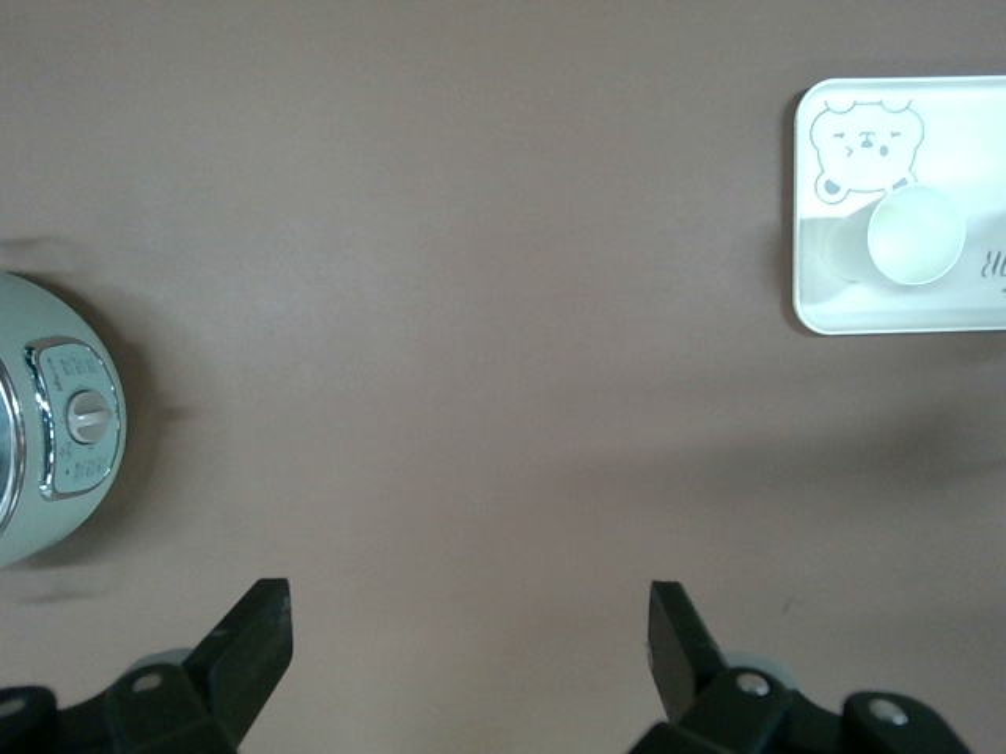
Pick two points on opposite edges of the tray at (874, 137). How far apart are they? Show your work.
Actual size ≈ 22.3 cm
Edges: (899, 79), (899, 332)
Size in pixels = 332 − 79 = 253 px
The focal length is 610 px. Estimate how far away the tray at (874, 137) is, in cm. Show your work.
Distance from the camera = focal length × actual size / size in pixels = 610 × 22.3 / 253 = 53.8 cm
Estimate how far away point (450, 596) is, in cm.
56.4
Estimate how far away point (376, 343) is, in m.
0.54
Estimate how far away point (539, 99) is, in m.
0.53
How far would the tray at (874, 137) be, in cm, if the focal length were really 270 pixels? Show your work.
Distance from the camera = focal length × actual size / size in pixels = 270 × 22.3 / 253 = 23.8 cm
